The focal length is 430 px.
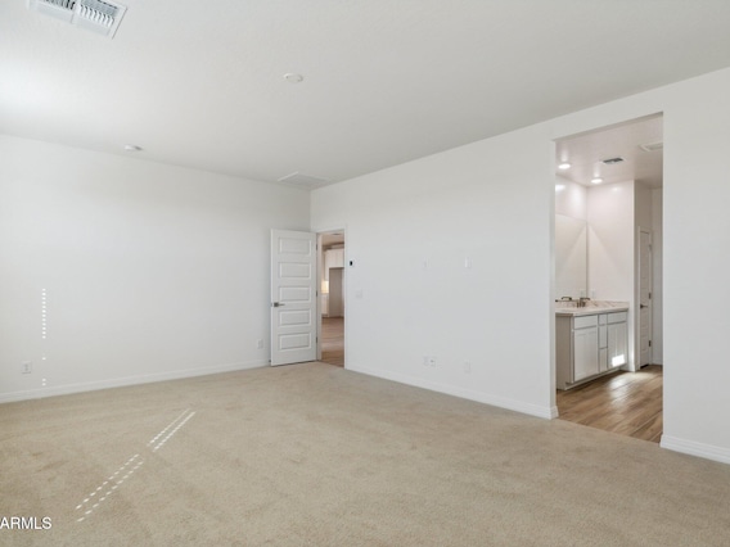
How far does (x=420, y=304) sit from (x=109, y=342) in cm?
373

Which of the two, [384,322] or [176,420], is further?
[384,322]

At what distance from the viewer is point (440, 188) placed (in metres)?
5.05

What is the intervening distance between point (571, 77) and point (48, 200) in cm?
531

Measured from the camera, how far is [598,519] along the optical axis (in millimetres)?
2262

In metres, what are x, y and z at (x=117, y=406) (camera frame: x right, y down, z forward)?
(-2.49, 1.34, 4.37)

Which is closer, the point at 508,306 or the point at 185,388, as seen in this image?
the point at 508,306

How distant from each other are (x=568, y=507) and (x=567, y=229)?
4.59 metres

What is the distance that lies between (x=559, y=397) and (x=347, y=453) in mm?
2800

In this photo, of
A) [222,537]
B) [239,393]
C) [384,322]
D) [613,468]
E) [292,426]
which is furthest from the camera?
[384,322]

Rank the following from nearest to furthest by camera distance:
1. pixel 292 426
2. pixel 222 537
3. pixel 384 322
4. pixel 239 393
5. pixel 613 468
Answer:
1. pixel 222 537
2. pixel 613 468
3. pixel 292 426
4. pixel 239 393
5. pixel 384 322

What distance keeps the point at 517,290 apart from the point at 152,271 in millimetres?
4364

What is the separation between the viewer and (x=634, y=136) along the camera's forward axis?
14.2 ft

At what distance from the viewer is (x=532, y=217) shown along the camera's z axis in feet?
13.5

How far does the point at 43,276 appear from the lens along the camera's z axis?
474cm

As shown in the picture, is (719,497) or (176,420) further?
(176,420)

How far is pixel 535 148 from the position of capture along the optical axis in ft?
13.5

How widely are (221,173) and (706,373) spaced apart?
18.9 ft

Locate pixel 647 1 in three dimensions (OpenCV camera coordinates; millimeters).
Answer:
(1528, -1471, 2315)

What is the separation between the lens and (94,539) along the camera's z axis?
2116 mm

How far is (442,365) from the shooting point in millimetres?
4956

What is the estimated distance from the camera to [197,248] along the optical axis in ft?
19.1

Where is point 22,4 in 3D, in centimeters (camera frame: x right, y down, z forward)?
(-189, -149, 241)
